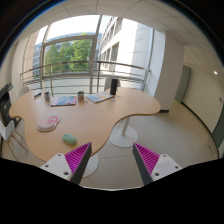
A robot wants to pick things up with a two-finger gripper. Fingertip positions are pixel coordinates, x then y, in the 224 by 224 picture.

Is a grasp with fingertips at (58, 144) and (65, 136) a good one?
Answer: No

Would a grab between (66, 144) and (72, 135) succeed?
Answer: Yes

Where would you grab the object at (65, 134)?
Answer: [[64, 144], [73, 135]]

